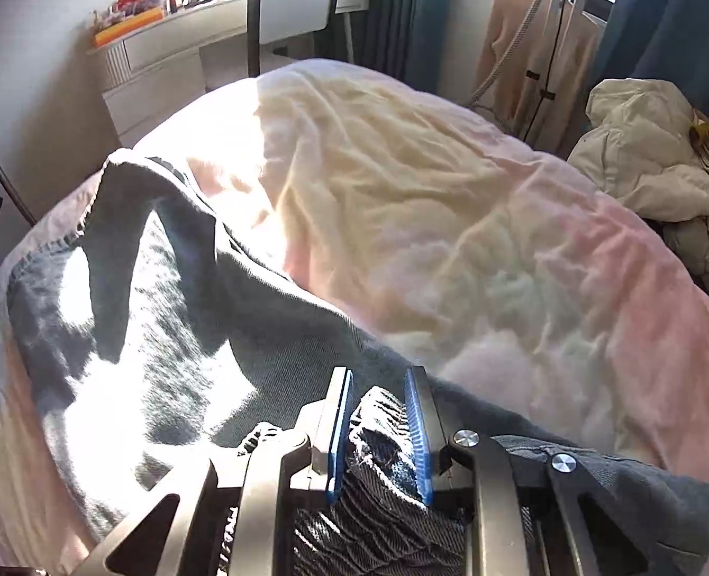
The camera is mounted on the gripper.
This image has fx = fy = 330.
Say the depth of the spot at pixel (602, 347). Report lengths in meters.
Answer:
About 0.20 m
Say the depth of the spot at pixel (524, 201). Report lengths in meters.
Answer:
About 0.26 m
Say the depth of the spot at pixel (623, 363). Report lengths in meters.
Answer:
About 0.19 m
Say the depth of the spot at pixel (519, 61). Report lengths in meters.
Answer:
About 0.82 m
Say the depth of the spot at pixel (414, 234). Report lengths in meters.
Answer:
About 0.25 m
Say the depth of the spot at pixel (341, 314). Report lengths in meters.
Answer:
About 0.18 m
